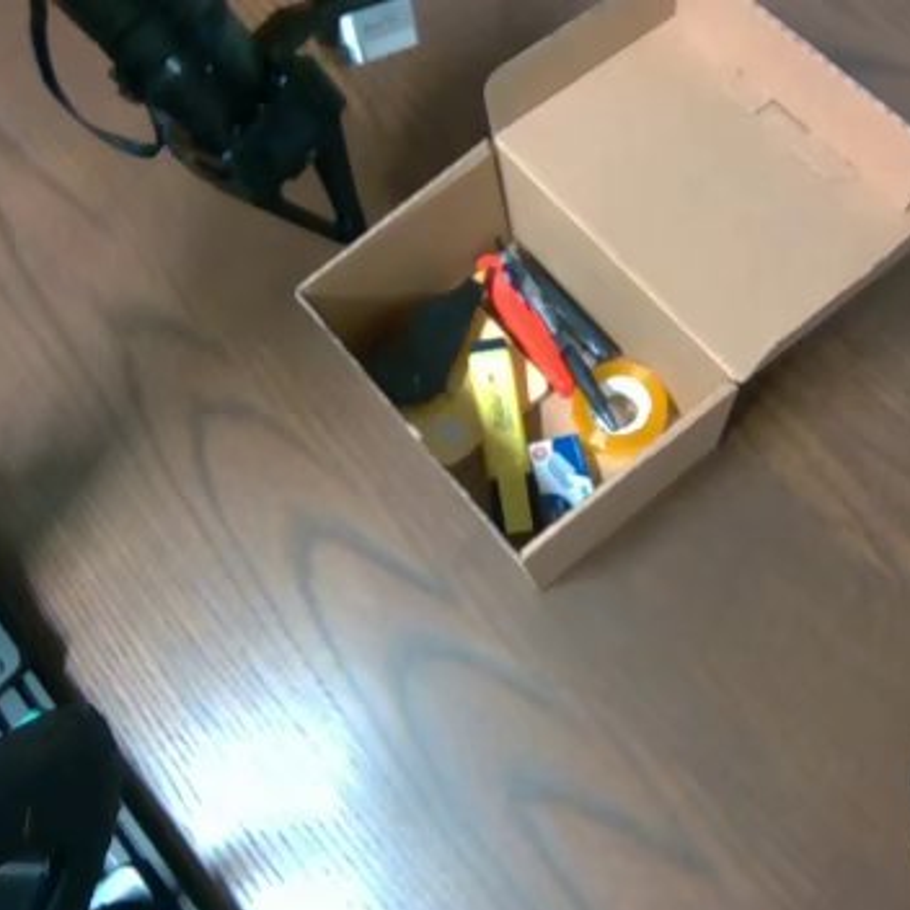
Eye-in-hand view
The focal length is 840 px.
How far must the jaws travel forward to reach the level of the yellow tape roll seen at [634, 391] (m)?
0.390 metres.
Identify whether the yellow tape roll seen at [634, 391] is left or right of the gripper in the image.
Right.
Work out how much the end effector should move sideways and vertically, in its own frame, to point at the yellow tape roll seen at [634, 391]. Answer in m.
Right 0.073 metres, down 0.095 metres.
